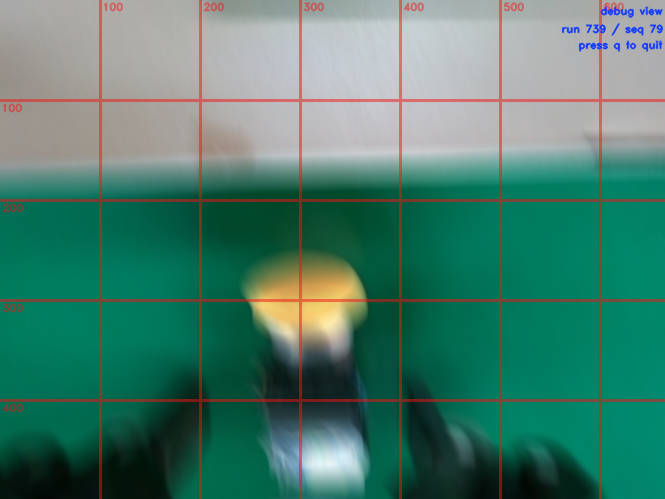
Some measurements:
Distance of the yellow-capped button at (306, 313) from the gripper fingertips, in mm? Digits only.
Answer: 56
